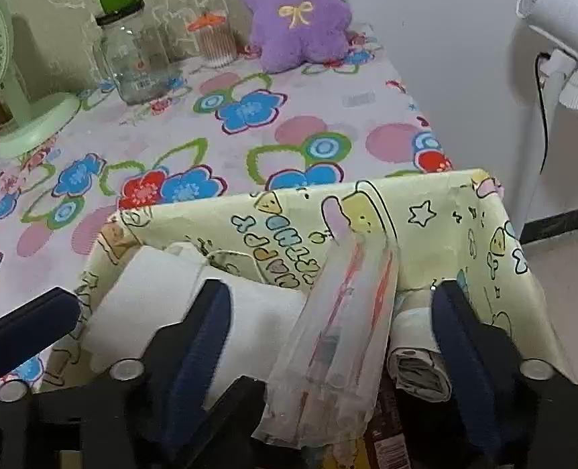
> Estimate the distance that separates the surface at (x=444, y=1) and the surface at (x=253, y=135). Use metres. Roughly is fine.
The distance of the surface at (x=444, y=1) from the surface at (x=253, y=135) is about 0.44 m.
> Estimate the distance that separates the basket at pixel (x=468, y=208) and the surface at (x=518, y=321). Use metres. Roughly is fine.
The distance of the basket at pixel (x=468, y=208) from the surface at (x=518, y=321) is about 0.07 m.
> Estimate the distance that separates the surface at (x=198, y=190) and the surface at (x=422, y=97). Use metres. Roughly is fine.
The distance of the surface at (x=198, y=190) from the surface at (x=422, y=97) is about 0.52 m.
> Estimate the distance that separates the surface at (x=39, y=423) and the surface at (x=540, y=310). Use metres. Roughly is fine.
The distance of the surface at (x=39, y=423) from the surface at (x=540, y=310) is about 0.15 m.
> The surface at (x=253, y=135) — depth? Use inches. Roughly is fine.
In this image, the depth of the surface at (x=253, y=135) is roughly 16 in.
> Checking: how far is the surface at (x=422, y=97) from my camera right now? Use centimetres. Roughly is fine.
In camera coordinates, the surface at (x=422, y=97) has a depth of 71 cm.
